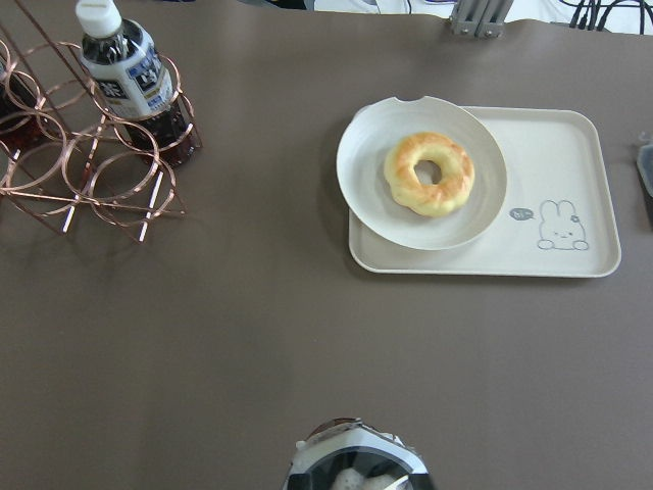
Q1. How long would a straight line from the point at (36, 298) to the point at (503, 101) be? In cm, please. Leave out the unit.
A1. 60

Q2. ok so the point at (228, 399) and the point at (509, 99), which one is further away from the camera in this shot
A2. point at (509, 99)

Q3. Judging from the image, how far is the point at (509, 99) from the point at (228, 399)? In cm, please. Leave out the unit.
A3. 50

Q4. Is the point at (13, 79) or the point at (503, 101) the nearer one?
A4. point at (13, 79)

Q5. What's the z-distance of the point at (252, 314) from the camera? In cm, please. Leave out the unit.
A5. 51

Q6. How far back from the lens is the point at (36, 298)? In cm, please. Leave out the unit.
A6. 51

